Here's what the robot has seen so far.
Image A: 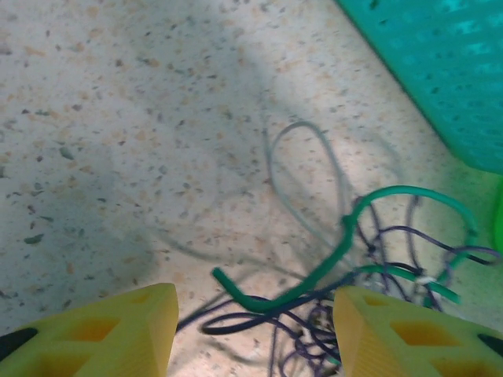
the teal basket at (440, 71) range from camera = 5.3 inches
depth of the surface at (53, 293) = 3.5 inches
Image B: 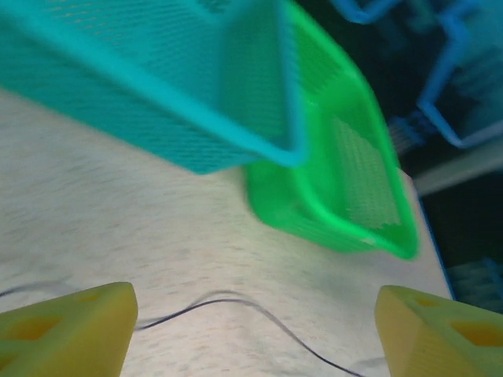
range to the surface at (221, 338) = 10.1 inches
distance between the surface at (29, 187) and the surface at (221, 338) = 7.3 inches
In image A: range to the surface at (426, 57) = 5.2 inches
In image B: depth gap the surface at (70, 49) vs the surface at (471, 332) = 3.1 inches
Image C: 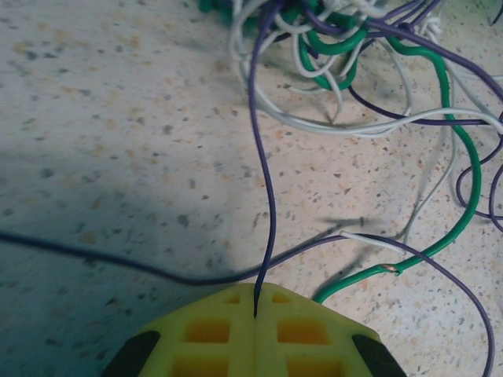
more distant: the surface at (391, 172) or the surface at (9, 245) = the surface at (391, 172)
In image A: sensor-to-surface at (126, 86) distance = 3.8 inches
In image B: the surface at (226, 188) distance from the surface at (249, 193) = 1.1 inches
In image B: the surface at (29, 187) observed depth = 8.1 inches
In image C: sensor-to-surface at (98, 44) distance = 3.5 inches
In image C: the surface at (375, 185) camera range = 5.1 inches
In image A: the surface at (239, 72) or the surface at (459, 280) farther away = the surface at (459, 280)
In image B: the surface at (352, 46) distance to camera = 21.5 inches
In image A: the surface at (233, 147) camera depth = 4.6 inches
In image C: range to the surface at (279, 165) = 4.4 inches
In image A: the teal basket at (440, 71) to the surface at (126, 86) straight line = 5.1 inches
